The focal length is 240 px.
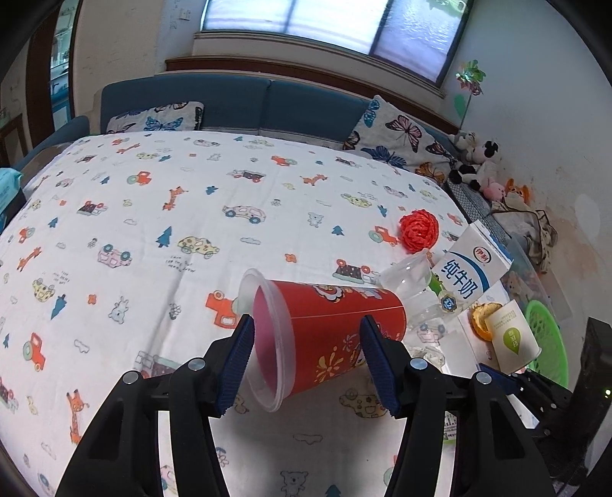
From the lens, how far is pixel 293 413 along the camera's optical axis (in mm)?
151

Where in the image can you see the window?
(328, 30)

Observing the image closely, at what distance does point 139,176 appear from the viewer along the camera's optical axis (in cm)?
28.1

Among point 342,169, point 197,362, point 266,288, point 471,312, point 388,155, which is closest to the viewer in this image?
point 197,362

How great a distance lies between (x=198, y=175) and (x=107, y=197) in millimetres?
146

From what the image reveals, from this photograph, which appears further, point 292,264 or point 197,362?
point 292,264

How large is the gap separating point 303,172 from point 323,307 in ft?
0.968

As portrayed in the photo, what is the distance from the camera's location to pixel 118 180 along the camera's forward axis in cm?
26.5

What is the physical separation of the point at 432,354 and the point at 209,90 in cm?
129.3

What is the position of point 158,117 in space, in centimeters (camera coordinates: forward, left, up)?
(81.3, 70.3, 68.6)

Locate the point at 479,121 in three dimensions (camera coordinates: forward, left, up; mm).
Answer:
(1015, -1143, 912)

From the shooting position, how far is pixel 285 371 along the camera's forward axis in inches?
4.20

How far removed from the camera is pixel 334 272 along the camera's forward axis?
0.250m

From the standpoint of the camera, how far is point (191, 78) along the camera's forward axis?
80.7 centimetres

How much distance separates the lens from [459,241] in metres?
0.205

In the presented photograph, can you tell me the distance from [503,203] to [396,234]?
103.3 cm

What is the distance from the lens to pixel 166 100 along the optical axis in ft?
2.786

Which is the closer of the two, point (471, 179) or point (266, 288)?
point (266, 288)
